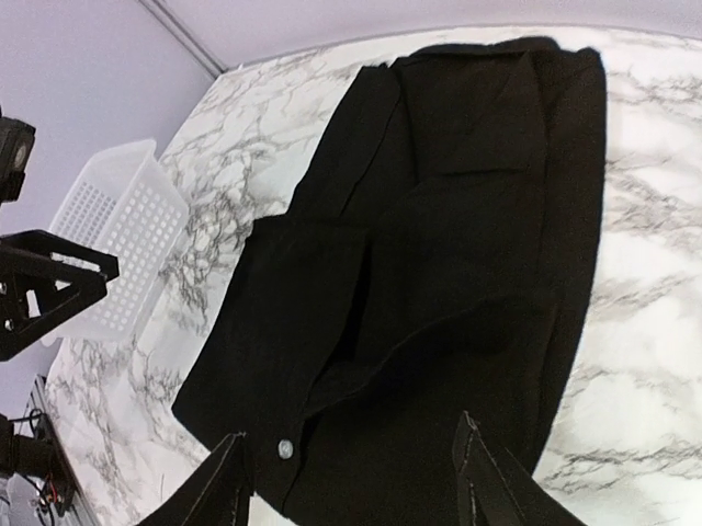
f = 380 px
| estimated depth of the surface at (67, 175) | 55.0 cm |
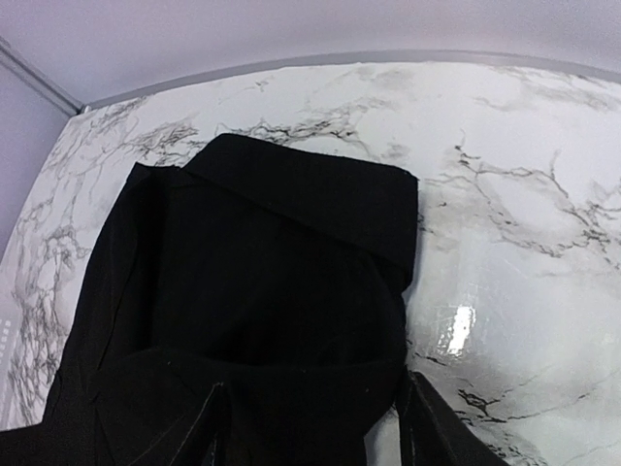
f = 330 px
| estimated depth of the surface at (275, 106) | 23.6 cm |
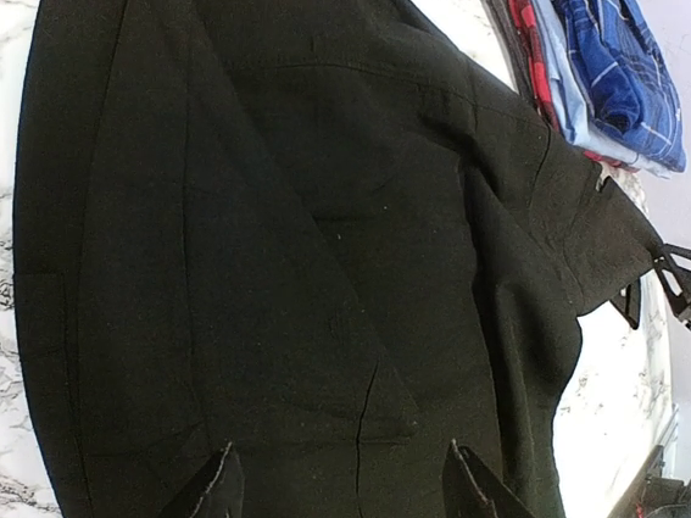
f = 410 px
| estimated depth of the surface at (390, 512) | 20.6 cm |
